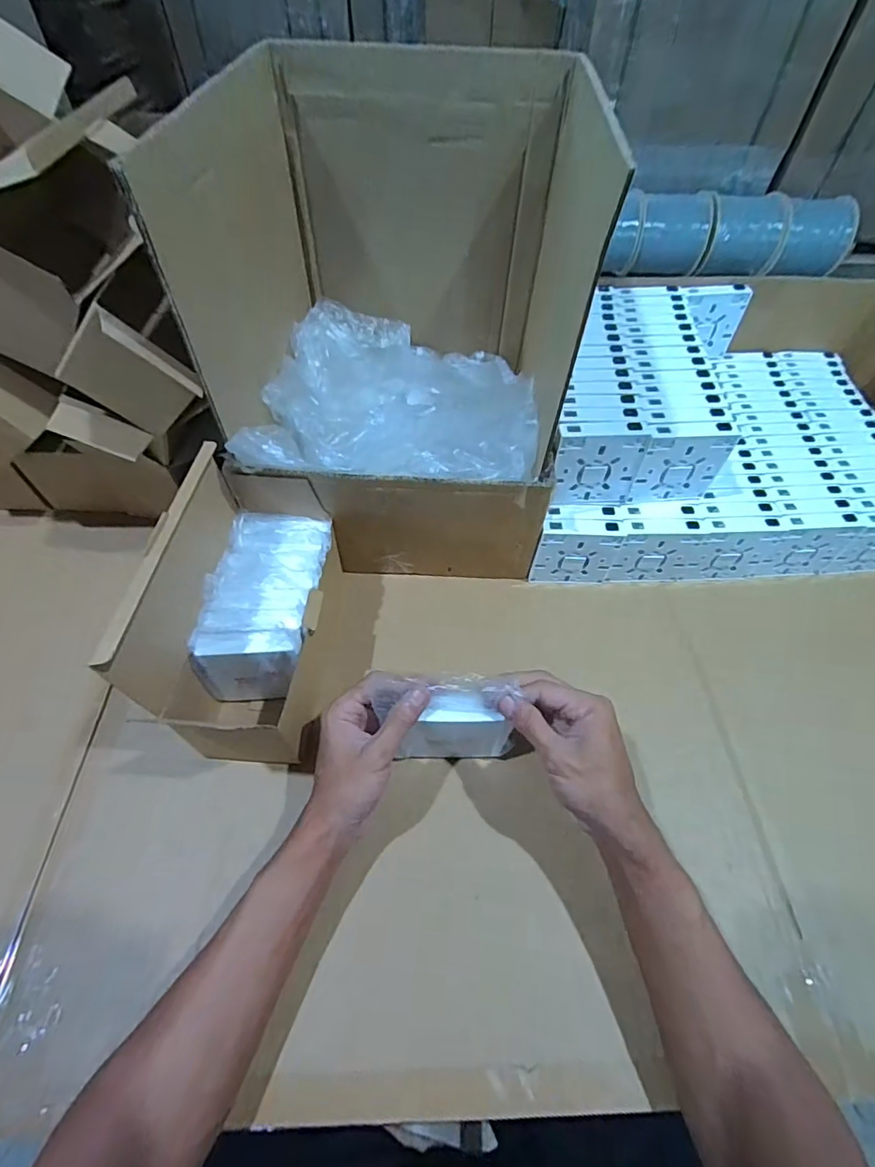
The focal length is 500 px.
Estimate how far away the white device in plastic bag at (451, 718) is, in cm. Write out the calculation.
Endpoints: (375, 717), (510, 723)
Physical size ≈ 11.3 cm
Size in pixels = √((510 − 375)² + (723 − 717)²) = 135 px
Depth = focal length × physical size / size in pixels = 500 × 11.3 / 135 = 41.9 cm
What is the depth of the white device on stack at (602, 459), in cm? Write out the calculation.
Endpoints: (554, 463), (642, 463)
Physical size ≈ 8.8 cm
Size in pixels = 642 − 554 = 88 px
Depth = focal length × physical size / size in pixels = 500 × 8.8 / 88 = 50.0 cm
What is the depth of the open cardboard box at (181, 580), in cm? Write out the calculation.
Endpoints: (192, 462), (293, 764)
Physical size ≈ 28.0 cm
Size in pixels = √((293 − 192)² + (764 − 462)²) = 318 px
Depth = focal length × physical size / size in pixels = 500 × 28.0 / 318 = 44.0 cm
